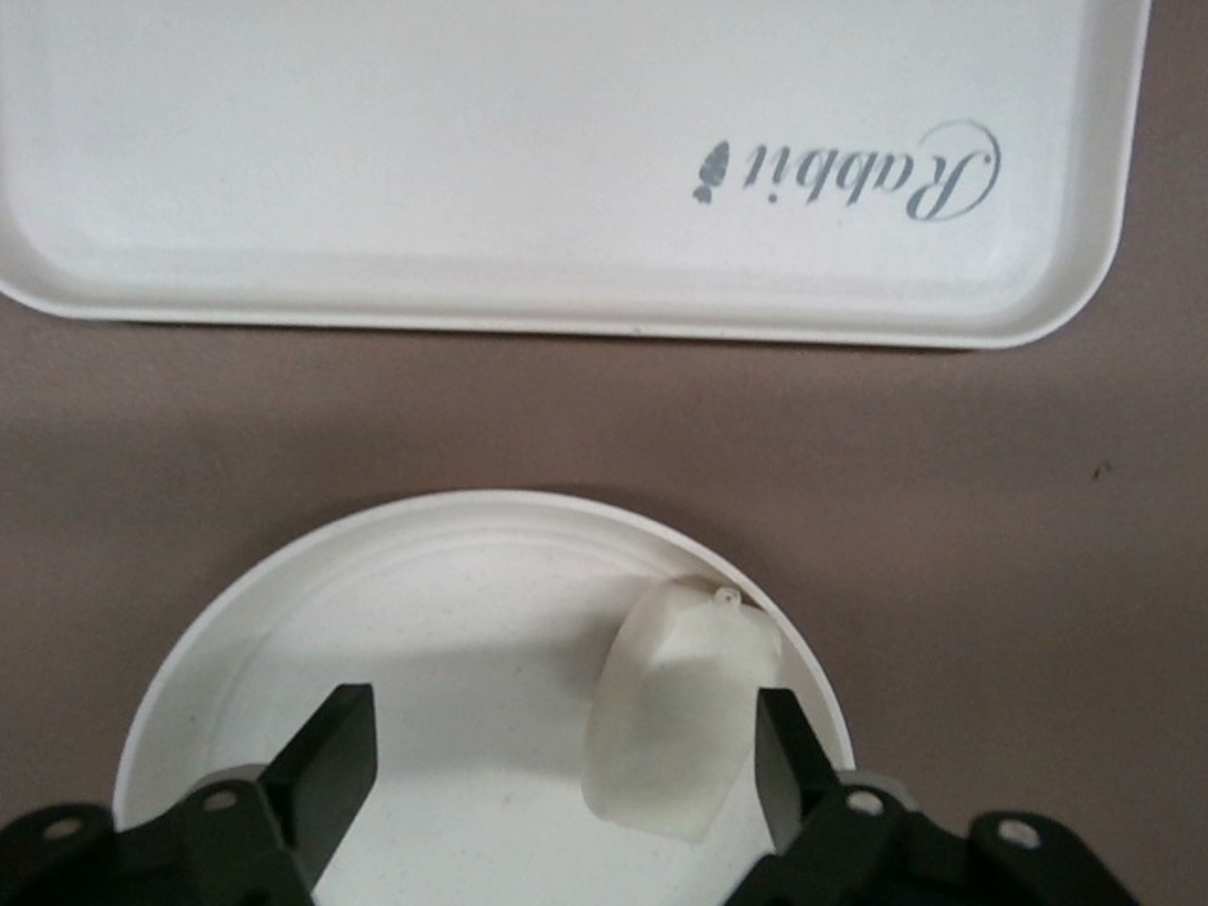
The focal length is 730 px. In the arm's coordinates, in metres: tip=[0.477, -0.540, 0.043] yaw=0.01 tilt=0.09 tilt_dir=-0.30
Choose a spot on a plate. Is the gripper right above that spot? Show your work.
Plate: at (455, 625)
Going straight down, the gripper lands at: (560, 660)
Offset right in the picture ~ -0.029 m
Offset up in the picture ~ 0.012 m
Picture right, in the arm's axes = (cos(yaw), sin(yaw)) = (cos(0.01), sin(0.01)) = (1.000, 0.010)
Picture up, in the arm's axes = (-sin(yaw), cos(yaw)) = (-0.010, 1.000)
Move = offset right * picture right + offset up * picture up = -0.029 * (1.000, 0.010) + 0.012 * (-0.010, 1.000) = (-0.029, 0.012) m
Target = tip + move = (0.477, -0.540) + (-0.029, 0.012) = (0.448, -0.528) m
Length of the move = sqrt((-0.029)**2 + 0.012**2) = 0.031 m
Lined up (within 0.02 m)? 0.031 >= 0.02, so no
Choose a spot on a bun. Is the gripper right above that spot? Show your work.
Bun: at (674, 710)
Going straight down, the gripper lands at: (560, 660)
Offset right in the picture ~ 0.026 m
Offset up in the picture ~ 0.004 m
Picture right, in the arm's axes = (cos(yaw), sin(yaw)) = (cos(0.01), sin(0.01)) = (1.000, 0.010)
Picture up, in the arm's axes = (-sin(yaw), cos(yaw)) = (-0.010, 1.000)
Move = offset right * picture right + offset up * picture up = 0.026 * (1.000, 0.010) + 0.004 * (-0.010, 1.000) = (0.026, 0.004) m
Target = tip + move = (0.477, -0.540) + (0.026, 0.004) = (0.503, -0.536) m
Length of the move = sqrt(0.026**2 + 0.004**2) = 0.026 m
Lined up (within 0.02 m)? 0.026 >= 0.02, so no
